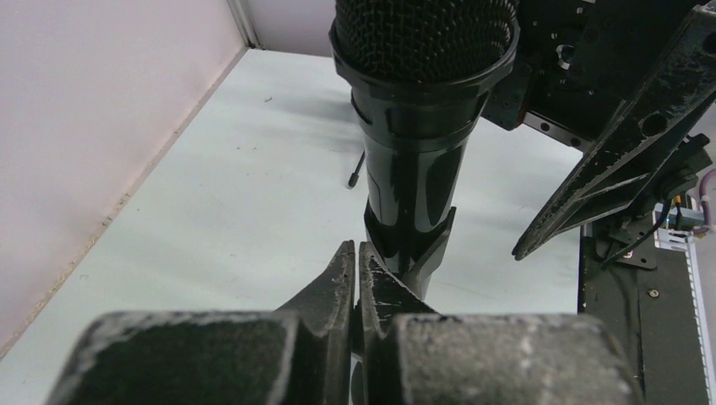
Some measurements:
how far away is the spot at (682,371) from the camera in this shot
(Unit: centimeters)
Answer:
About 39.2 cm from the camera.
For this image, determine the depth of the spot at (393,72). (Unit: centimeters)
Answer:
8.6 cm, roughly.
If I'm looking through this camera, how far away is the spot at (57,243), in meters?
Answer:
The spot at (57,243) sits about 0.550 m away.
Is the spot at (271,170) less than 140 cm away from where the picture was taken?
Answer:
yes
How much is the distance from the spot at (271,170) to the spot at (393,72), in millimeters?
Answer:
roughly 559 mm
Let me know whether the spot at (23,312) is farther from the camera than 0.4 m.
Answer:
yes
